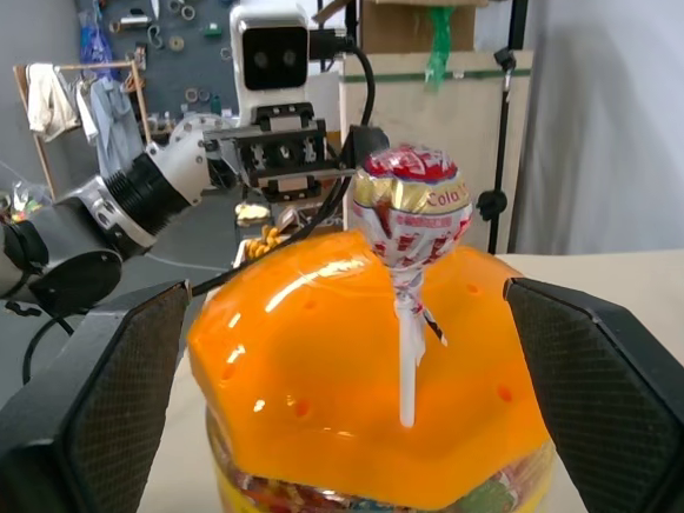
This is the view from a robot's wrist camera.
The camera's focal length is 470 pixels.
Determine whether the spot at pixel x=505, y=114 is positioned at a distance of less than 80 inches from the camera. Write 1 for yes and 0 for no. Answer: 1
what depth is the spot at pixel x=389, y=433 at
Answer in a sentence. Answer: The spot at pixel x=389, y=433 sits about 4.9 inches away.
Need depth of the spot at pixel x=480, y=254 from the camera. Answer in a sentence. Answer: It's roughly 7.4 inches from the lens.
